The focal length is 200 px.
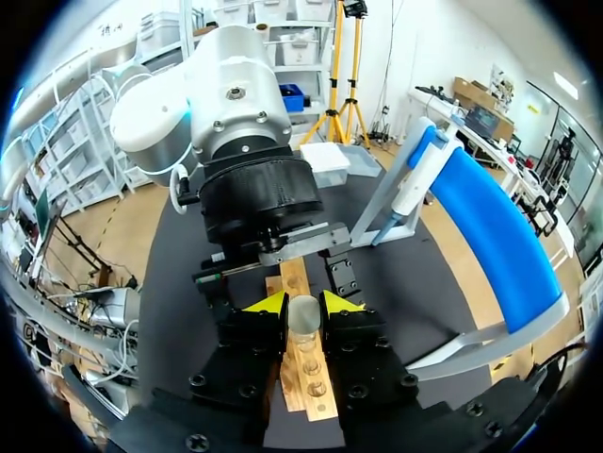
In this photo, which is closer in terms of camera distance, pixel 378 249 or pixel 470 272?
pixel 378 249

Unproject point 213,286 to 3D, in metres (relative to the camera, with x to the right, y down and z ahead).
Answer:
(-0.071, 0.051, 0.137)

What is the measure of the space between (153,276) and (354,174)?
0.600 metres

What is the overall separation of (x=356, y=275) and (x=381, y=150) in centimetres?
221.5

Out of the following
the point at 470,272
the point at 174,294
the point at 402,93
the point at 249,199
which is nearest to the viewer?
the point at 249,199

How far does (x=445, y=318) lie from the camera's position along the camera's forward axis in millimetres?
282

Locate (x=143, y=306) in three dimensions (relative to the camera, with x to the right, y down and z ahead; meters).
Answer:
(-0.348, 0.185, 0.292)

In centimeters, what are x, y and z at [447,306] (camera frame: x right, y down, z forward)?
(28.5, 17.2, 29.7)

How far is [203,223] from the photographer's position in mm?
445

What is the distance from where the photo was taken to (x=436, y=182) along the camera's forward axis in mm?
202

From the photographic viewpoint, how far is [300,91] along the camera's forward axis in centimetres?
156.9

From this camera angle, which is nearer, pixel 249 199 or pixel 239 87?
pixel 249 199

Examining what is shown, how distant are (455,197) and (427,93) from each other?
2.159 m

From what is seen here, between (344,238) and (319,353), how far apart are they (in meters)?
0.153

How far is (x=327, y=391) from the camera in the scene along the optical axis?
16.7cm

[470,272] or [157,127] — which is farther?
[470,272]

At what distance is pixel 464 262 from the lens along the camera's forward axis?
1.176 meters

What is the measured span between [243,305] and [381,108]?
8.628 ft

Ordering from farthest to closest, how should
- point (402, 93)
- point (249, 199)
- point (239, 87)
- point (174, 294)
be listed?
point (402, 93) > point (174, 294) > point (239, 87) > point (249, 199)

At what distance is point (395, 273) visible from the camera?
35.8 centimetres

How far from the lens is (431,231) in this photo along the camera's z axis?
139.4 centimetres

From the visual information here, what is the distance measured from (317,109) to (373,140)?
1.077 meters

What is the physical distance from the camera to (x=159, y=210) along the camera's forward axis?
1.537 meters
